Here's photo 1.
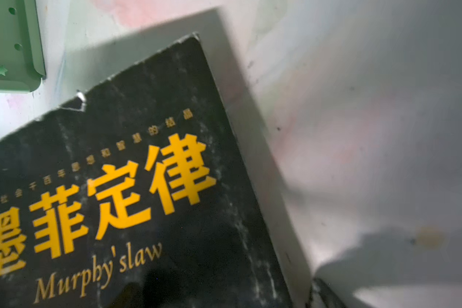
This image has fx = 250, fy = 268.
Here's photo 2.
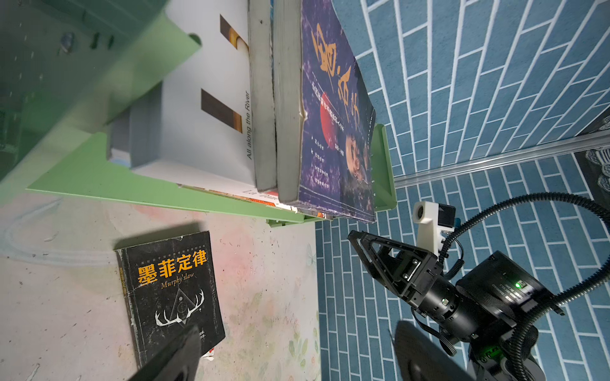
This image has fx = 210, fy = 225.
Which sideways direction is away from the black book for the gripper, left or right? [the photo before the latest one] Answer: right
